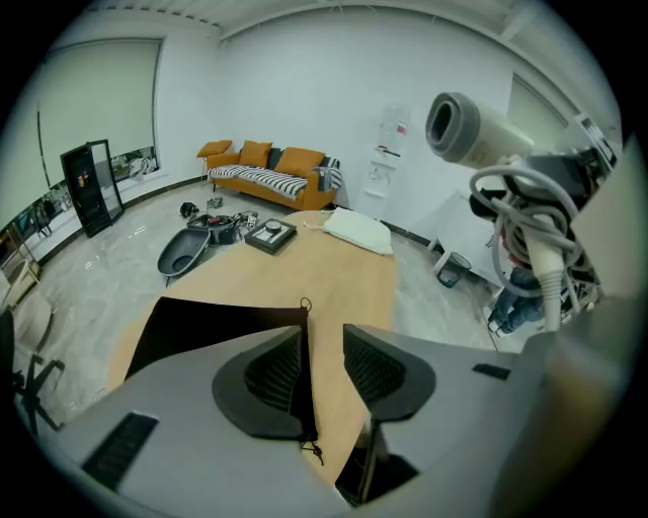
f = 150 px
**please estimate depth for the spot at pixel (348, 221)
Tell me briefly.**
About 0.64 m.

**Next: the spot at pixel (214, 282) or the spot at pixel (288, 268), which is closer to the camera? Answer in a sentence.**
The spot at pixel (214, 282) is closer to the camera.

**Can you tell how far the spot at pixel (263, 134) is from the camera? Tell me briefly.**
1.72 m.

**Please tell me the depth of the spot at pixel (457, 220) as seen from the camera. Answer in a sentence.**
The camera is 1.24 m from the spot at pixel (457, 220).

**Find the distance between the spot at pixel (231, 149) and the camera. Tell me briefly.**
2.00 m or so.

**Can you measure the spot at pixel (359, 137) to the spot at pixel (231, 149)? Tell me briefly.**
Close to 2.05 m.

